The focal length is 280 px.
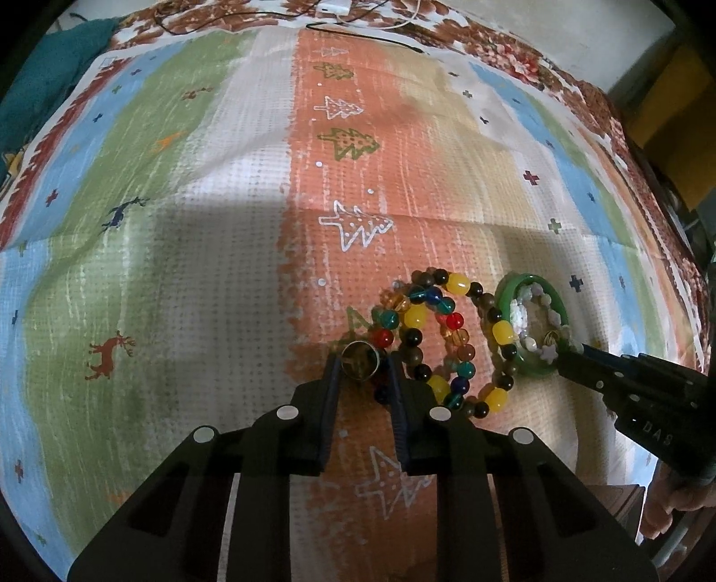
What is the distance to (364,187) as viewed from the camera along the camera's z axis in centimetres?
16.6

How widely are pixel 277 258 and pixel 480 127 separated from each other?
0.275 m

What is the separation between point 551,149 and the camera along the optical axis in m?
0.296

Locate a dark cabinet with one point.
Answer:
(671, 112)

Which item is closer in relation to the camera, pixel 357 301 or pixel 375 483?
pixel 375 483

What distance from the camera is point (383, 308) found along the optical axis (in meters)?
0.140

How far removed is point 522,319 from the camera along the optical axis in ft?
0.524

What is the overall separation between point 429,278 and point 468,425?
0.092 meters

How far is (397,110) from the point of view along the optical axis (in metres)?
0.213

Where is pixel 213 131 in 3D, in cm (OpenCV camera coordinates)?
(-11.1, -12.2, 15.5)

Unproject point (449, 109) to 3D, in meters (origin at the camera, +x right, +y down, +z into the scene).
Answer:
(0.099, -0.211, 0.249)

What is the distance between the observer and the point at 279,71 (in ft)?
0.662

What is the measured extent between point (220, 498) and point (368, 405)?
3.18 inches

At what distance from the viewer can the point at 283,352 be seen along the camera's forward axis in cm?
12.1

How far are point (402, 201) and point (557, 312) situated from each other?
5.62 inches

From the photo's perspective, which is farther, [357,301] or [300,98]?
[300,98]

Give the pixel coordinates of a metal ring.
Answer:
[360, 360]

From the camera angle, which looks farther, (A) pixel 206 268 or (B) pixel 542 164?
(B) pixel 542 164

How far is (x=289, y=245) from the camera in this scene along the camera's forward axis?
0.454 feet
